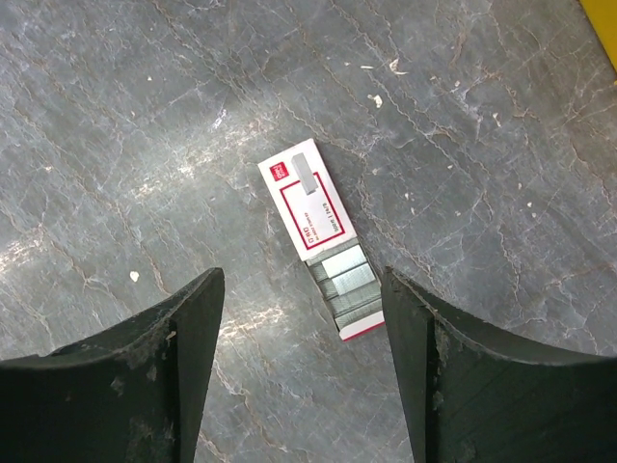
- which one is more distant the surface at x=38, y=121 or the surface at x=442, y=424
= surface at x=38, y=121
- How far away from the viewer does the surface at x=412, y=356 sit, in cm? Roughly is fine.
= 11
- is the camera less than 9 cm away from the surface at x=109, y=380
= Yes
- Which sits further from the lens, the surface at x=172, y=326 or the surface at x=457, y=194?
= surface at x=457, y=194
- How far away from the viewer does the surface at x=496, y=107 sit, in cm? Roughly is fine.
= 24
- Let me check the distance from the surface at x=457, y=194 to the surface at x=38, y=121. (Unit: cm) Roughly is fine.
= 29
